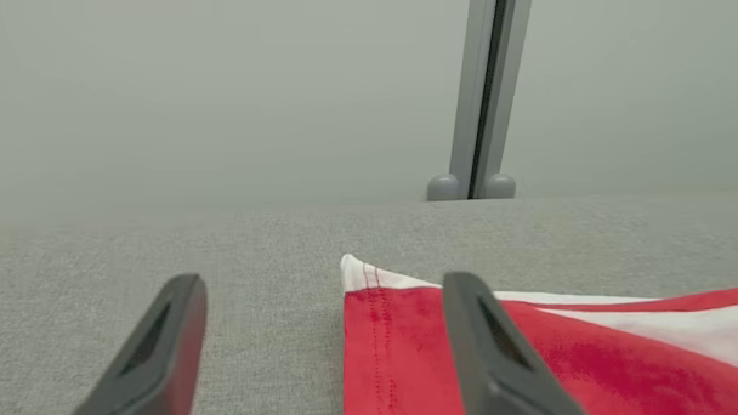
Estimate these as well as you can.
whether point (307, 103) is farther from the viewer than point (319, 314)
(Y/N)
Y

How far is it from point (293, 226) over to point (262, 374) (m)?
0.150 metres

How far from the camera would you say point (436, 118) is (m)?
0.744 metres

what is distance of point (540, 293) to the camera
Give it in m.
0.318 metres

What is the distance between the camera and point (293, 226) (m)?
0.396 metres

